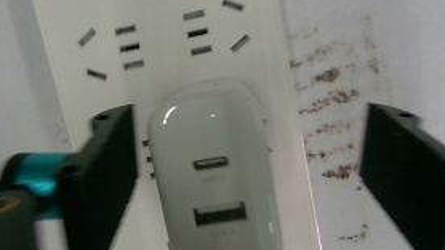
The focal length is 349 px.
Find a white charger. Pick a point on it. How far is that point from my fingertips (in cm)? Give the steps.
Where the fingertips would meet: at (239, 127), depth ≈ 11.2 cm
White charger: at (217, 180), depth ≈ 10.8 cm
Ahead = object depth - fingertip depth = 10.8 - 11.2 = -0.4 cm
Right of the fingertips ≈ -0.7 cm
Down from the fingertips ≈ 1.6 cm
Total distance = √(ahead² + right² + down²) = √((-0.4)² + (-0.7)² + 1.6²) = 1.8 cm
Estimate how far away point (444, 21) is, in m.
0.151
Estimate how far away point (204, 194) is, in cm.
10.9
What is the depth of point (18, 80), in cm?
15.7
